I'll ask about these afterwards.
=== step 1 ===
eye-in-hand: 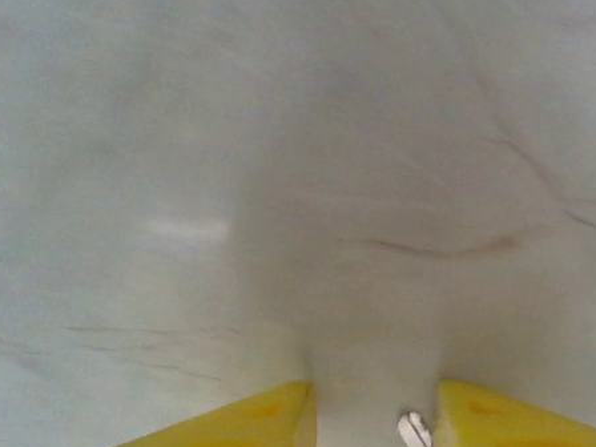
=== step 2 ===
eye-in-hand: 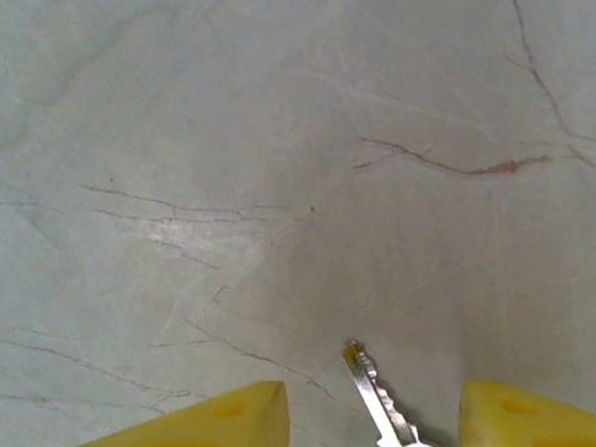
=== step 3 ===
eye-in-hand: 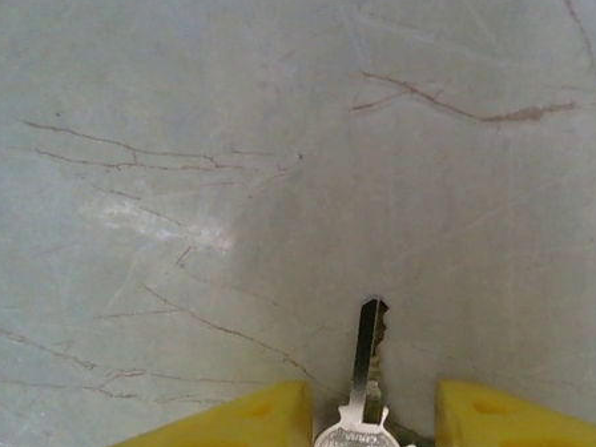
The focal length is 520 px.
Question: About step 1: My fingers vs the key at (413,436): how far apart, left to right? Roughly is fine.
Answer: Right 8 millimetres.

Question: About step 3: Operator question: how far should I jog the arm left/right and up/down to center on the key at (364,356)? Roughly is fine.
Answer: Left 1 millimetre / up 10 millimetres.

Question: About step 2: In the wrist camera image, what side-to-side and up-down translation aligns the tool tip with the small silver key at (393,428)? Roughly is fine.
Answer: Right 4 millimetres / down 12 millimetres.

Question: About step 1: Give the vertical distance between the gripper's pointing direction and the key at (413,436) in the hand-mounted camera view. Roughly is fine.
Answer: Down 9 millimetres.

